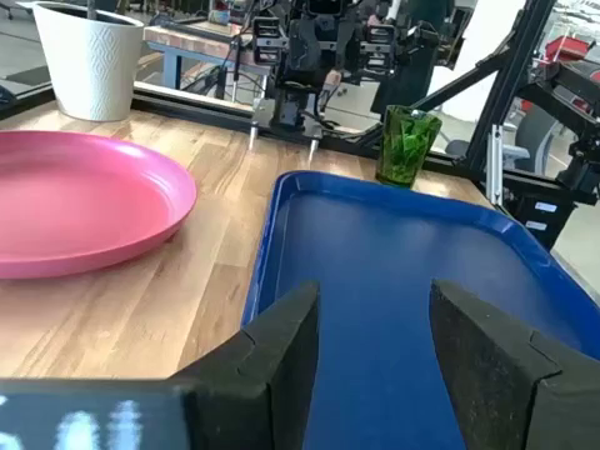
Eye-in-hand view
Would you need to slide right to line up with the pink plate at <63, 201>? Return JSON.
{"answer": false}
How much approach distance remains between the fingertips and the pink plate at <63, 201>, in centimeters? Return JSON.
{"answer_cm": 29.1}
